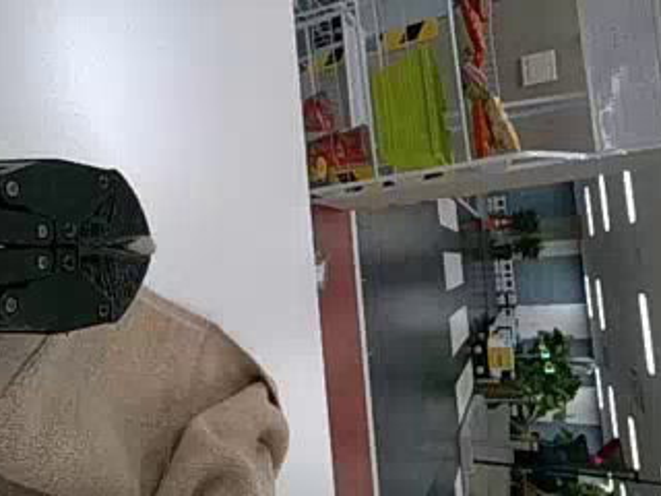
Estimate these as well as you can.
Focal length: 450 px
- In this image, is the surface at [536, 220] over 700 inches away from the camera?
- no
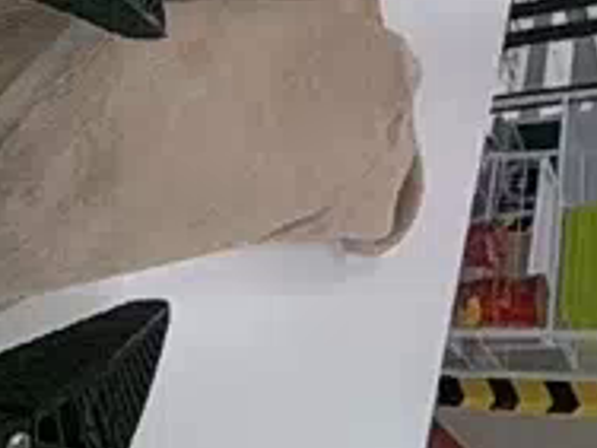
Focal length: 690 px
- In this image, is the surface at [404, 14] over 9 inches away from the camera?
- yes
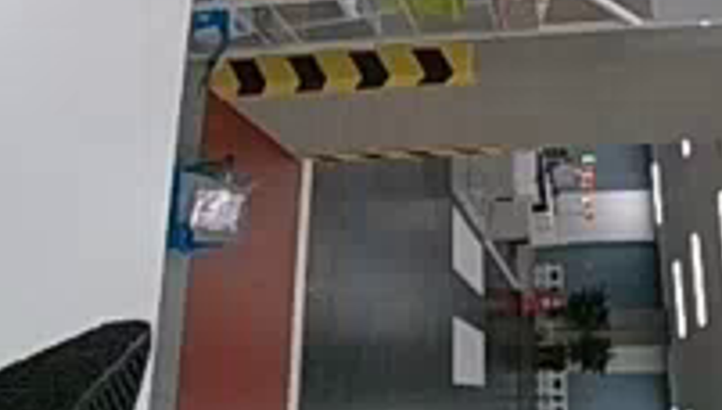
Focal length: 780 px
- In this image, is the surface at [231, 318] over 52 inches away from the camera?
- yes
